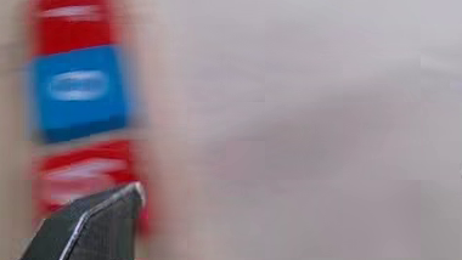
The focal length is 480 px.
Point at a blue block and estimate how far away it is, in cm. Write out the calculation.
Location: (79, 94)
Edge pixels: (33, 102), (124, 85)
Size in pixels = √((124 − 33)² + (102 − 85)²) = 93 px
Physical size ≈ 3.1 cm
Distance = focal length × physical size / size in pixels = 480 × 3.1 / 93 = 16.0 cm
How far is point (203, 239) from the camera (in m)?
0.149
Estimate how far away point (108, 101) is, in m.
0.164
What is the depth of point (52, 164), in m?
0.153
